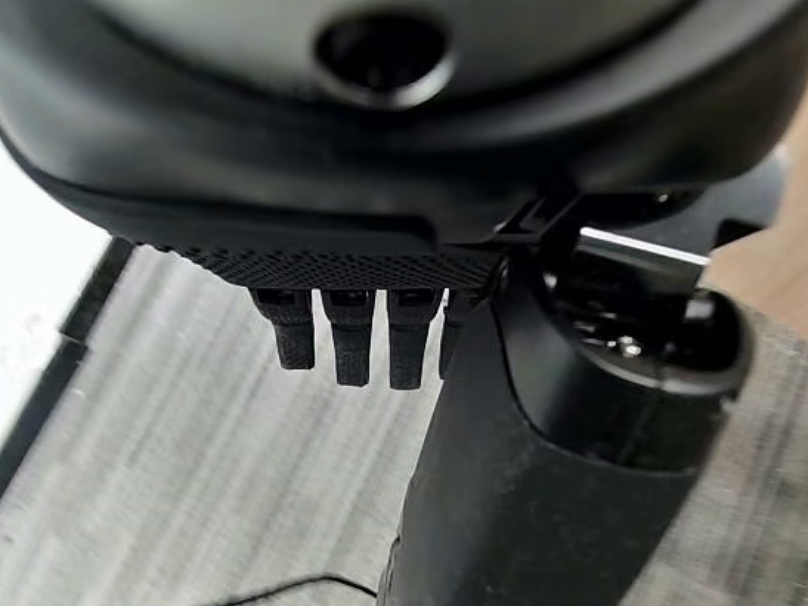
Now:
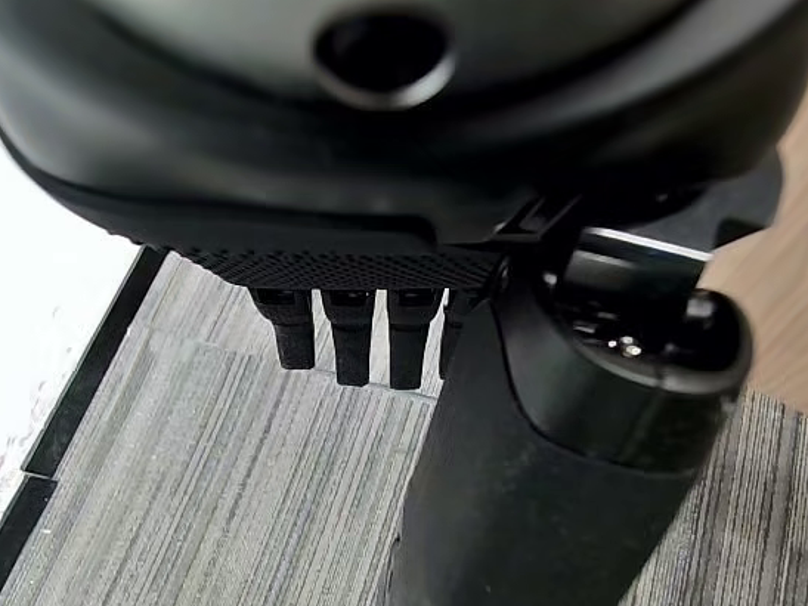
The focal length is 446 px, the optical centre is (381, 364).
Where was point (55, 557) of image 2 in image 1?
[87, 417]
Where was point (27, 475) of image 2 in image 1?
[62, 337]
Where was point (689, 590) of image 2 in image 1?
hidden
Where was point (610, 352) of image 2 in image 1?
on the gripper
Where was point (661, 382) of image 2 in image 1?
on the gripper
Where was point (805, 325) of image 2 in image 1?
out of view
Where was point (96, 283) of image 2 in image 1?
hidden
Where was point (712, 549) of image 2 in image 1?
hidden
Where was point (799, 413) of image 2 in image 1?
out of view
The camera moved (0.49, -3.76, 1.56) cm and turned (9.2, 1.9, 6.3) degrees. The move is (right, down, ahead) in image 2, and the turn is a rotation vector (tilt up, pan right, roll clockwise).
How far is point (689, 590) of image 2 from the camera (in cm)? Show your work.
In image 1: hidden, so can't triangulate
Depth by eye ≈ 47.1 cm
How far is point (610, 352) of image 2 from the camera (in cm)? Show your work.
In image 1: it moves with the camera, so can't triangulate
Depth by eye ≈ 5.1 cm
